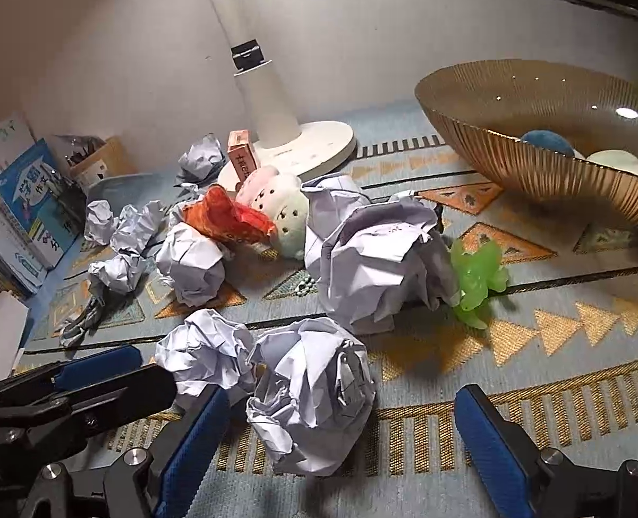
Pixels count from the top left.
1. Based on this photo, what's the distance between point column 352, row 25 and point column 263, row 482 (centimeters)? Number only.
44.3
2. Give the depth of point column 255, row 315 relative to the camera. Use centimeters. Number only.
20.0
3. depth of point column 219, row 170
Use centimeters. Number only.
39.9
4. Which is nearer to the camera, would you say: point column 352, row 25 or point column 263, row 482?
point column 263, row 482
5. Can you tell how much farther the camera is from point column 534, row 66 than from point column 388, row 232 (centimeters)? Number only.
11.8
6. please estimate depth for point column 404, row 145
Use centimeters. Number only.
31.1
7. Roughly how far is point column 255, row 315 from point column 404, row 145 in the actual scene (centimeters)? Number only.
22.6
